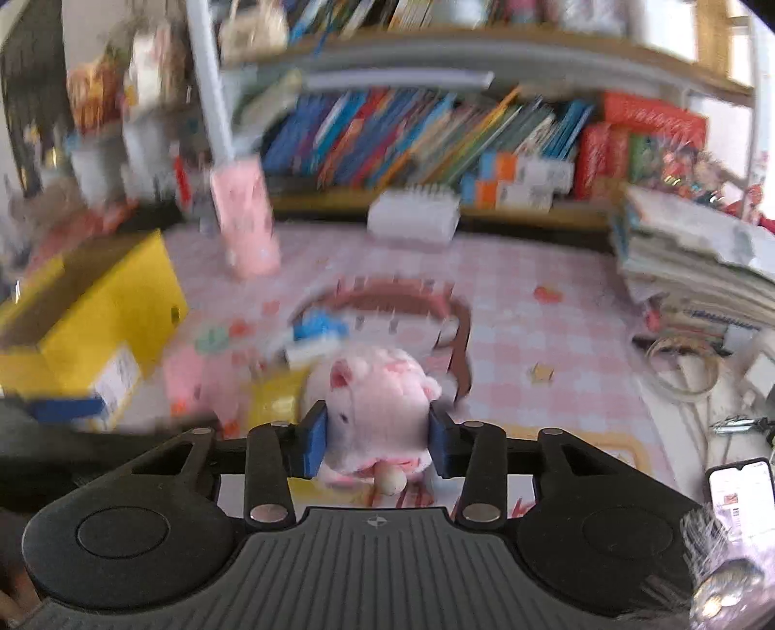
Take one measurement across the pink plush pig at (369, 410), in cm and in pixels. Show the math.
Real span ≈ 5.0 cm
Endpoints: (359, 481), (379, 347)
Span in the image = √((379 − 359)² + (481 − 347)²) = 135 px
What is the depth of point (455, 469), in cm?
8.9
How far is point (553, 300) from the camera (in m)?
0.381
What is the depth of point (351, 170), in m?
0.623
